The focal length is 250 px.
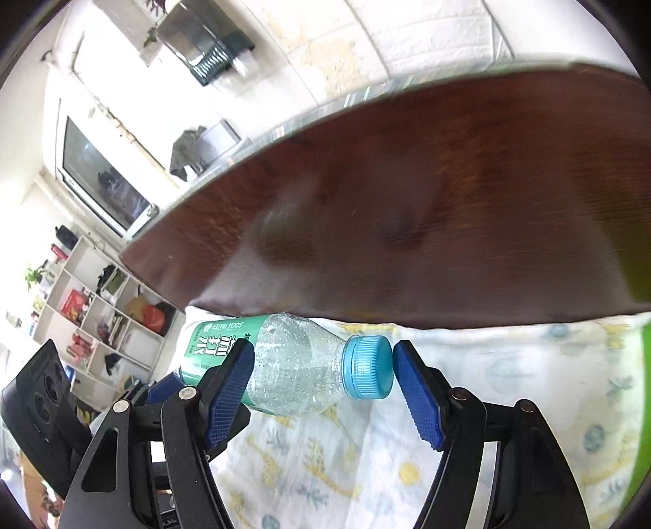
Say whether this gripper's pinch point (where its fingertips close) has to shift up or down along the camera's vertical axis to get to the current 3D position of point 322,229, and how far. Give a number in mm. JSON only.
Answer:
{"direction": "up", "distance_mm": 62}

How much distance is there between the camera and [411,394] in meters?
0.090

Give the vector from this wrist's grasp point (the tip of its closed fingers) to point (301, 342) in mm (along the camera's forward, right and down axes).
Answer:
(0, -13, -3)

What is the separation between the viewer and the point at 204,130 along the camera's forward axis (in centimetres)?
63.4

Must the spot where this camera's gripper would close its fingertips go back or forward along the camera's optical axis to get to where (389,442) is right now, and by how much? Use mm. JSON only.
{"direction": "forward", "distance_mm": 20}

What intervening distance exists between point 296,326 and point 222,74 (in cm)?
69.6

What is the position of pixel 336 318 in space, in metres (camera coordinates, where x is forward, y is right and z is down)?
(0.219, 0.011, 0.035)

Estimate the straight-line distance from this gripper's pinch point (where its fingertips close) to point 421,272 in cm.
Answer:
6.7

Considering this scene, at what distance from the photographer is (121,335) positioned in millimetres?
1577

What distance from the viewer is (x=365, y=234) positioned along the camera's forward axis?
12.2 cm

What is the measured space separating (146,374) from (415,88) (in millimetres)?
2442

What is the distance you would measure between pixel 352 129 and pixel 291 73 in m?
0.594

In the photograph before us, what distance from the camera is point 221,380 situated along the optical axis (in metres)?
0.082

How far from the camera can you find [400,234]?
4.50 inches

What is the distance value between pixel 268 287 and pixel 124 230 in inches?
78.11

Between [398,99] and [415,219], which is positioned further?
[415,219]

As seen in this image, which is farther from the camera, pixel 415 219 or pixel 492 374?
pixel 492 374

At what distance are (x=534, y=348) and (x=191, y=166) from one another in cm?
89.6

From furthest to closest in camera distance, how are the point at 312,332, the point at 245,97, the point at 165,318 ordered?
the point at 165,318 → the point at 245,97 → the point at 312,332

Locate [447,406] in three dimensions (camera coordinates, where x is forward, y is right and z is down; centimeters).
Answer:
(6.7, 4.1, 4.2)

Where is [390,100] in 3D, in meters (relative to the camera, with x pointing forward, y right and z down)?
(0.064, 0.022, -0.057)

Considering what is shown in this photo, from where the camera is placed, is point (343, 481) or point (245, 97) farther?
point (245, 97)

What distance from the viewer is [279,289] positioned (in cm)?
20.5

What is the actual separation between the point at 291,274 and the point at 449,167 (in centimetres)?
12.9

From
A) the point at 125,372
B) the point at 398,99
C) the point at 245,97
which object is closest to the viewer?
the point at 398,99

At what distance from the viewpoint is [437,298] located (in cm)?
14.7

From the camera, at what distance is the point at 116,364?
1.467 metres
